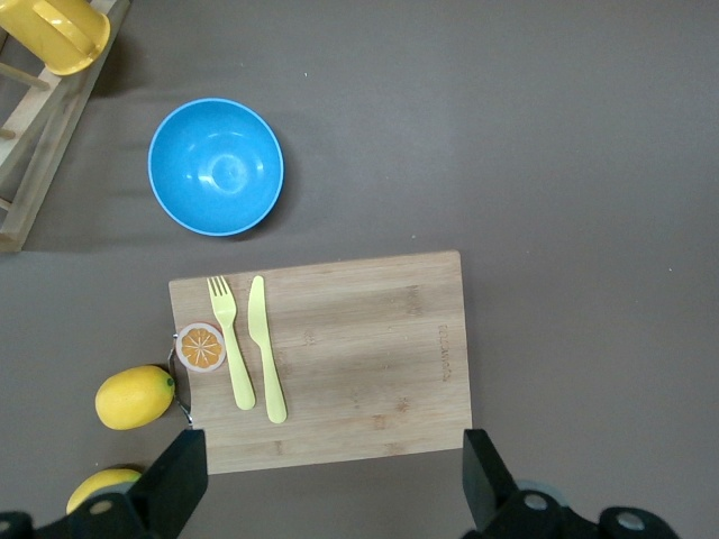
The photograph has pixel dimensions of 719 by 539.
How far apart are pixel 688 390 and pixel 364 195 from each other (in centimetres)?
46.3

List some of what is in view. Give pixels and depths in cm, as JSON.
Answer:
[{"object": "yellow fork", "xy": [228, 343], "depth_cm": 49.0}, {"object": "cutting board", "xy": [360, 347], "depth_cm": 50.0}, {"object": "blue bowl", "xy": [217, 167], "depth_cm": 47.0}, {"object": "small orange-slice disc", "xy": [202, 345], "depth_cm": 49.2}]

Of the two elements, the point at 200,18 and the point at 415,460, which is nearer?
the point at 200,18

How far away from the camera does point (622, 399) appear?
53.1 centimetres

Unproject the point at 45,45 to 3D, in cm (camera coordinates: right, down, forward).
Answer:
(-27.9, -20.1, 38.0)

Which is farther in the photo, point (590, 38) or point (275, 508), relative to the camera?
point (275, 508)

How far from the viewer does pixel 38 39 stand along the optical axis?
37.4 centimetres

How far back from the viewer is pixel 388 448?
51.7cm

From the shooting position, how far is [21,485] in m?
0.528

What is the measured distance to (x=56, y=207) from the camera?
0.485 meters

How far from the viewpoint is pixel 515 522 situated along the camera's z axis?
9.7cm

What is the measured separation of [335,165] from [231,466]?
0.374 metres

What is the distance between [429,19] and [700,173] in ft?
1.168

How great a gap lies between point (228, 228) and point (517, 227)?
0.321m

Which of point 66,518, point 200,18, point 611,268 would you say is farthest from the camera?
point 611,268

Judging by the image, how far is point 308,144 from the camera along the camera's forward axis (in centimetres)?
48.3

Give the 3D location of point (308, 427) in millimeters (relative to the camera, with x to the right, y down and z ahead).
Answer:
(-64, 180, 512)

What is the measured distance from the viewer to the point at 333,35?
46.9cm
